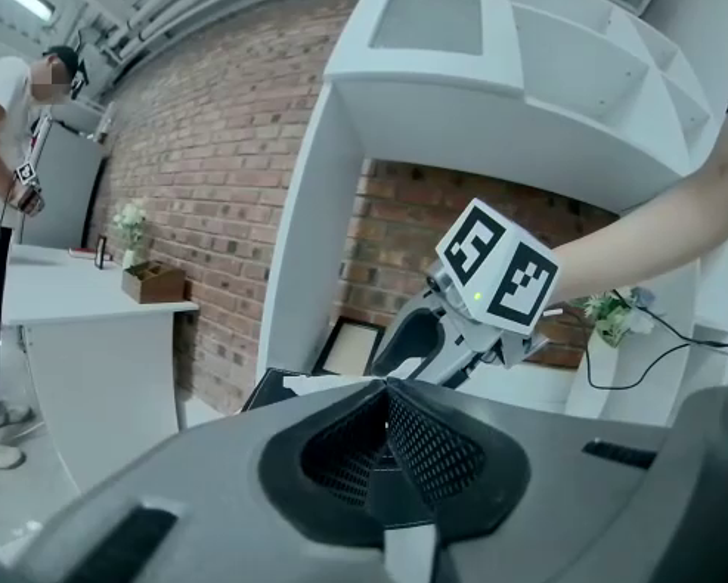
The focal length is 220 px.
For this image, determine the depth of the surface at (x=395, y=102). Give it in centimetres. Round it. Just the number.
28

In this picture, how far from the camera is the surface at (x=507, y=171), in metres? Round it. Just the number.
0.39

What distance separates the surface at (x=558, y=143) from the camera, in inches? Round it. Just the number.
10

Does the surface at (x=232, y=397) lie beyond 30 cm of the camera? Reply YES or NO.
YES

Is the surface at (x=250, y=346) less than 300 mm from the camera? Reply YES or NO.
NO

